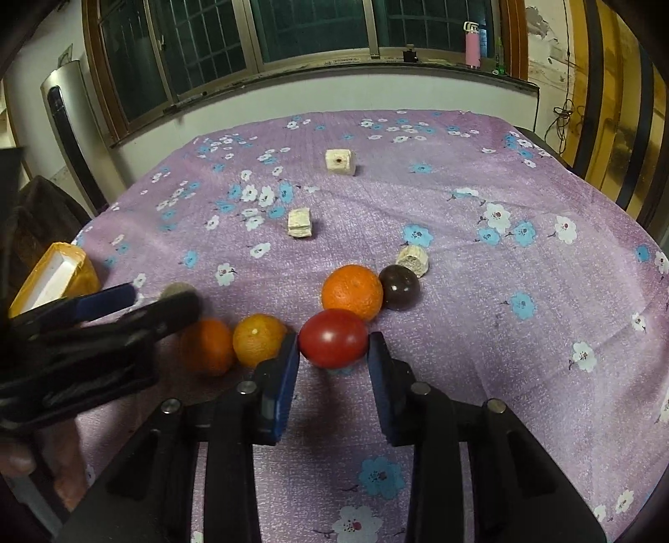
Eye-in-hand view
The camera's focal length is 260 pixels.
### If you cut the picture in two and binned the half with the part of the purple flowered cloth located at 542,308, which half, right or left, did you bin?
Right

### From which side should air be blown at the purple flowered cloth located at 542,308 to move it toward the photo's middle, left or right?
Right

